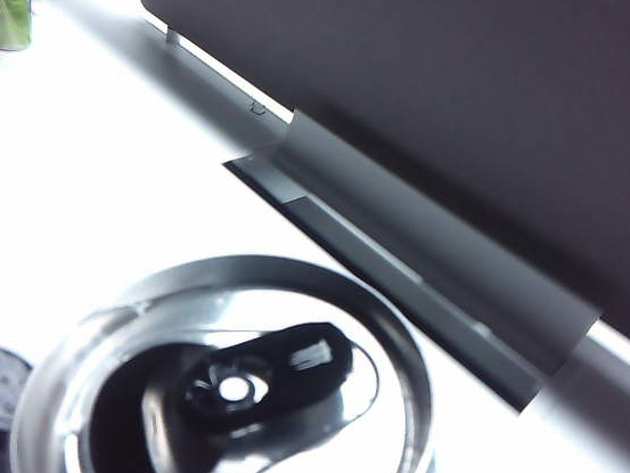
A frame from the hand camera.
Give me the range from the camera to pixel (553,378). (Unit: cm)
About 42.1 centimetres.
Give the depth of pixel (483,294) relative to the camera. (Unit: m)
It's about 0.467 metres away.
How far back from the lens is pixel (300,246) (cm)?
Maybe 47.8 centimetres.
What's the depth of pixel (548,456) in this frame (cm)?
Approximately 36.3 centimetres.
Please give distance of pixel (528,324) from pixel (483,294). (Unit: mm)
The distance is about 43 millimetres.
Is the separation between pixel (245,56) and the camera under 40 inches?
yes
